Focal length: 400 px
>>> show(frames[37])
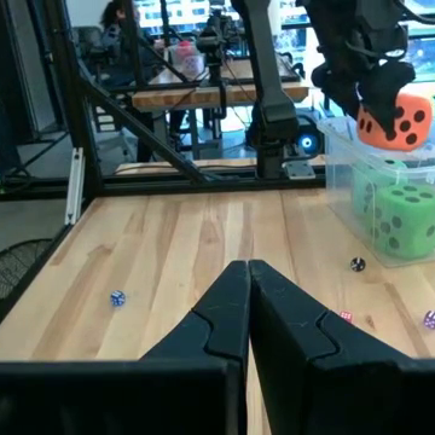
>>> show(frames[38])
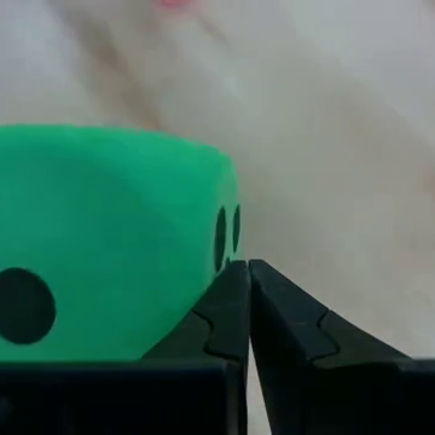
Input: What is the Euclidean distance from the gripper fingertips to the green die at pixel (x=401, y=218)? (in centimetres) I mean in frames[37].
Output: It measures 44.8 centimeters.
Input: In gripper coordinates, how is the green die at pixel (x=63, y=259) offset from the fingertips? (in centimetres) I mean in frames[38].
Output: It's 4.9 centimeters left, 1.0 centimeters up and 0.7 centimeters back.
